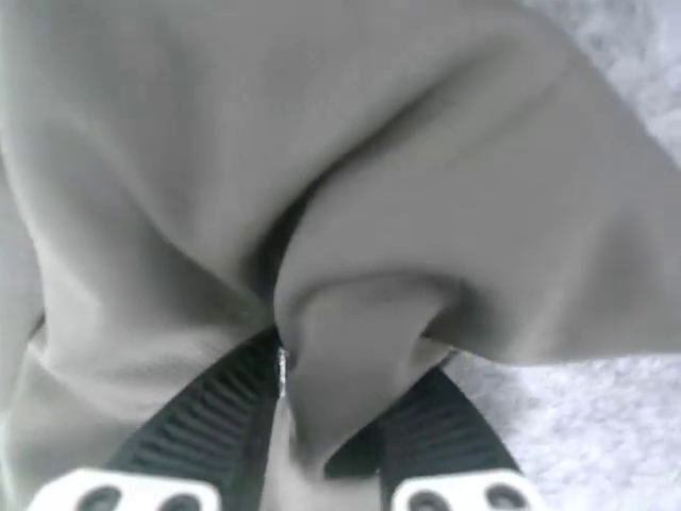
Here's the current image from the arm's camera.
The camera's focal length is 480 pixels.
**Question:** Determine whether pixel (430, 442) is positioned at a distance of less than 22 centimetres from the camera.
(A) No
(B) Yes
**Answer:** (B) Yes

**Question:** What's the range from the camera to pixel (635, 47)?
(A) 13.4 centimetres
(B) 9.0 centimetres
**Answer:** (B) 9.0 centimetres

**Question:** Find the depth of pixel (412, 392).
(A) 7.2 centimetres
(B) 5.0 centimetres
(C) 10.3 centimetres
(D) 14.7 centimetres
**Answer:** (C) 10.3 centimetres

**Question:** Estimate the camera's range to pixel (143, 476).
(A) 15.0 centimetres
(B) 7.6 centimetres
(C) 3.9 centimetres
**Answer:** (B) 7.6 centimetres

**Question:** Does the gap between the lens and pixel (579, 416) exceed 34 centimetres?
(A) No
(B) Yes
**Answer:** (A) No

